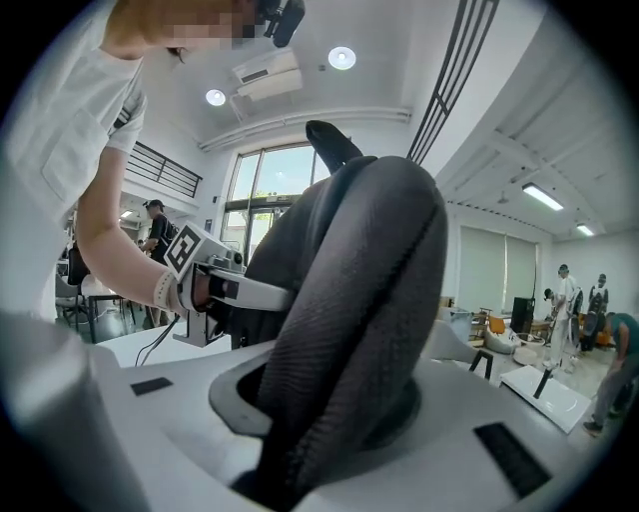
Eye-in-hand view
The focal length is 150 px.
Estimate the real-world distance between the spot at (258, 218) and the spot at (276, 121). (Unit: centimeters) 265
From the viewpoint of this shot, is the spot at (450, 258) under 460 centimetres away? yes
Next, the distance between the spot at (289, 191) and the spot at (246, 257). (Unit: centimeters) 202
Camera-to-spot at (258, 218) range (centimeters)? 373
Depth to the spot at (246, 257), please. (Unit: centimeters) 369
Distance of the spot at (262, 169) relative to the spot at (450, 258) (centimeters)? 517
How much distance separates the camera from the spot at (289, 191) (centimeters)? 353
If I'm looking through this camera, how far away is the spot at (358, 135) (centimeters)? 297
